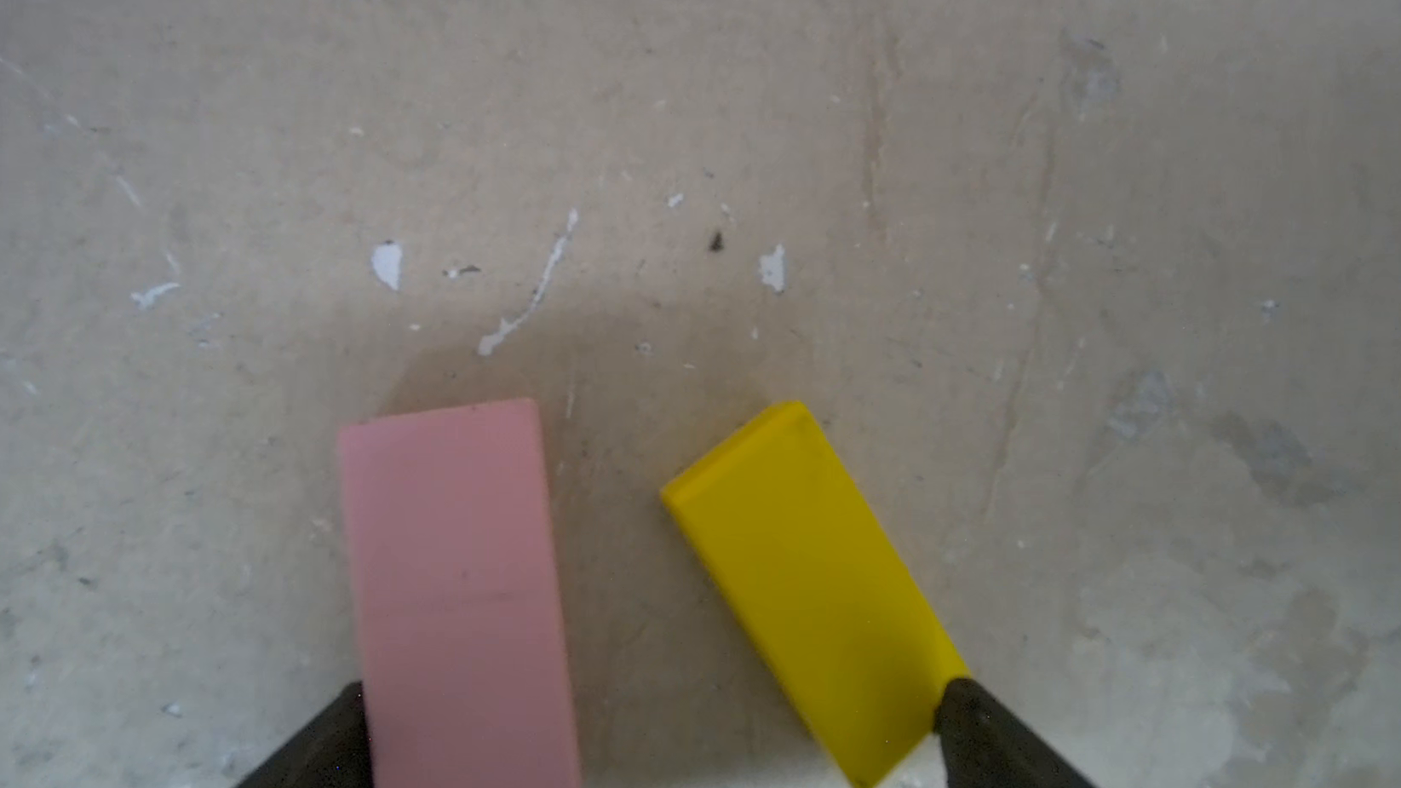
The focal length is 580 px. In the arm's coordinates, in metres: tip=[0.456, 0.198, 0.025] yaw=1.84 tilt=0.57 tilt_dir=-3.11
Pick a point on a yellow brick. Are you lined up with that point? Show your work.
Yellow brick: at (809, 589)
Where the gripper would land: (644, 687)
Gap right in the image ≈ 0.026 m
Gap up in the image ≈ 0.019 m
Image right, in the arm's axes = (cos(yaw), sin(yaw)) = (cos(1.84), sin(1.84)) = (-0.266, 0.964)
Image up, in the arm's axes = (-sin(yaw), cos(yaw)) = (-0.964, -0.266)
Move = gap right · image right + gap up · image up = 0.026 · (-0.266, 0.964) + 0.019 · (-0.964, -0.266) = (-0.025, 0.020) m
Goal = tip + move = (0.456, 0.198) + (-0.025, 0.020) = (0.431, 0.218) m
Length of the move = √((-0.025)² + 0.020²) = 0.032 m
Lined up (within 0.02 m)? 0.032 ≥ 0.02, so no
